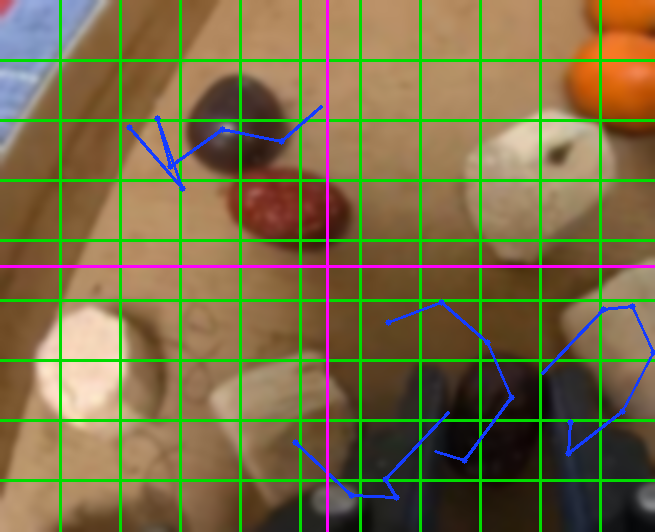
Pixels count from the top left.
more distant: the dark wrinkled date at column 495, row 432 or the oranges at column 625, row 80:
oranges
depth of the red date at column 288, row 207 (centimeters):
14.2
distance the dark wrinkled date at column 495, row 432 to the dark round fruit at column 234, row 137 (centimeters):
9.6
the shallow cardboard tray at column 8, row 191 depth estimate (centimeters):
13.8
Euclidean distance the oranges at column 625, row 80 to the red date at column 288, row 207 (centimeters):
9.2
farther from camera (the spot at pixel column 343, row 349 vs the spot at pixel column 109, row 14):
spot at pixel column 109, row 14
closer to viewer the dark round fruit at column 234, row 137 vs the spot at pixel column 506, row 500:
spot at pixel column 506, row 500
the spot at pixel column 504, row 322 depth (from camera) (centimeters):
13.7
